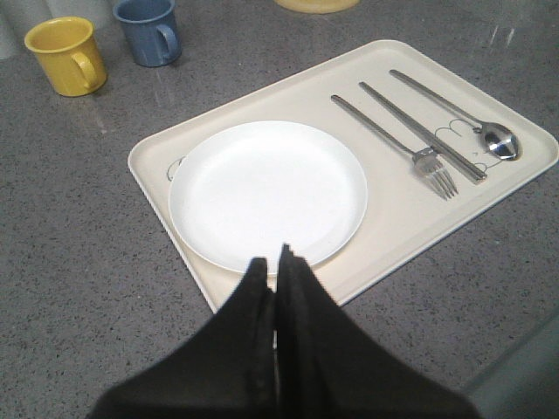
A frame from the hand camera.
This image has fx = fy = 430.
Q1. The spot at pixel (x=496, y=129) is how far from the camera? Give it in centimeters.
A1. 44.5 cm

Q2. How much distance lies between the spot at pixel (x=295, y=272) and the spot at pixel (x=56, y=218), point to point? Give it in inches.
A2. 14.7 in

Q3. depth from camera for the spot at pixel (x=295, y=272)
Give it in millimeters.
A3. 105 mm

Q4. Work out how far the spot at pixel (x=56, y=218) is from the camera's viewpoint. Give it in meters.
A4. 0.411 m

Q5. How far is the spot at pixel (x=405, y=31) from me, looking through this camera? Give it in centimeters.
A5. 59.8 cm

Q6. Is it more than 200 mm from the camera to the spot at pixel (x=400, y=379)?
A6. No

